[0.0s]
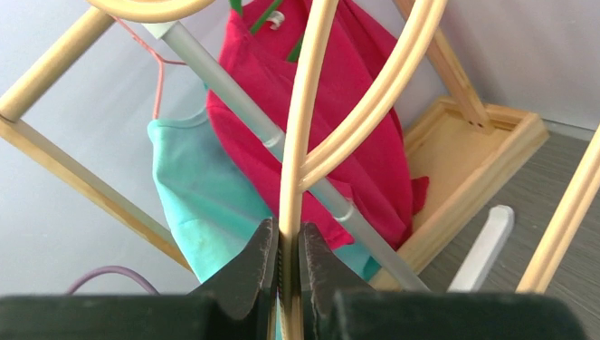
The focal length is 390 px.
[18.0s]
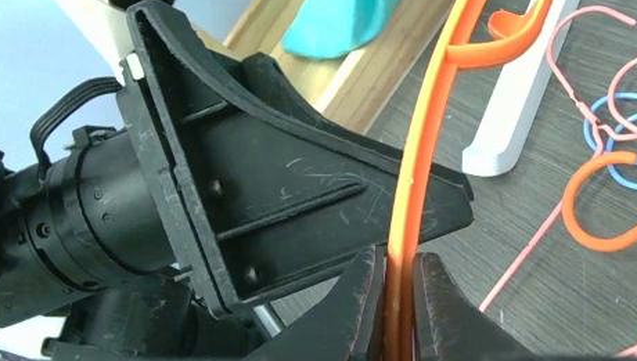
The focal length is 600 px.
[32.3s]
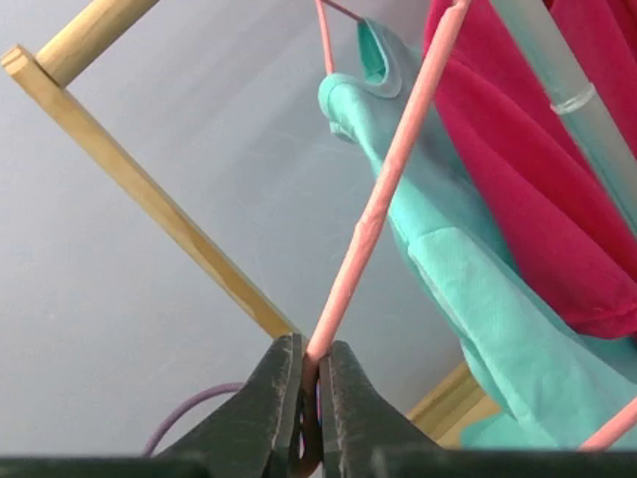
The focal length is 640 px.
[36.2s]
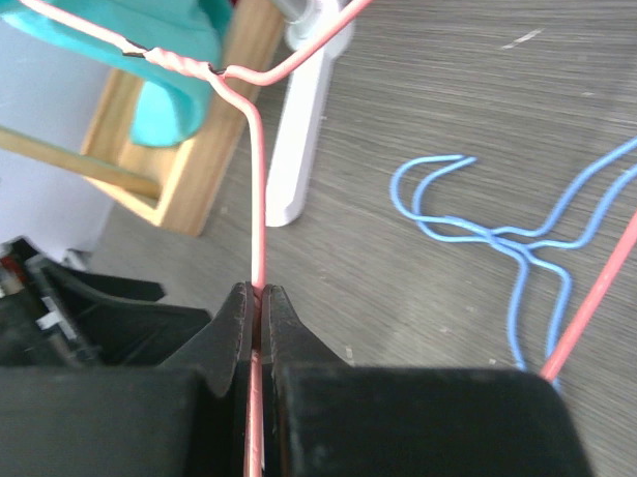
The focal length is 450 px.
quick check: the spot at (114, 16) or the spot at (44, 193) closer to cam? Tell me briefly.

The spot at (114, 16) sits closer.

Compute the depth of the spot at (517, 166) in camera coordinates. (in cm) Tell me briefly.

Roughly 30.2 cm from the viewpoint.

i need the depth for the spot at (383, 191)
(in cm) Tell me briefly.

That's 35.4 cm.

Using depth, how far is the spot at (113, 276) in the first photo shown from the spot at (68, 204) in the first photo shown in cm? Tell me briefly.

Somewhere around 16.4 cm.

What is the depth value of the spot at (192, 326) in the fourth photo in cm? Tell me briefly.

Approximately 28.4 cm.

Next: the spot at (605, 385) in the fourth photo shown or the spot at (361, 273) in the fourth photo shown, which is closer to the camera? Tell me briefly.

It's the spot at (605, 385) in the fourth photo shown.

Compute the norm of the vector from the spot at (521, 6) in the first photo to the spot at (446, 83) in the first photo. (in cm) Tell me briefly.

Approximately 17.5 cm.

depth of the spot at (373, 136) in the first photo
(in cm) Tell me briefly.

Approximately 62.9 cm.

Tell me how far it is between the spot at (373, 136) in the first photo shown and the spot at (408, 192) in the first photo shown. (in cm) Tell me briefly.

It's about 12.3 cm.

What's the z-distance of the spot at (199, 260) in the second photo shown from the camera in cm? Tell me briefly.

Close to 19.1 cm.

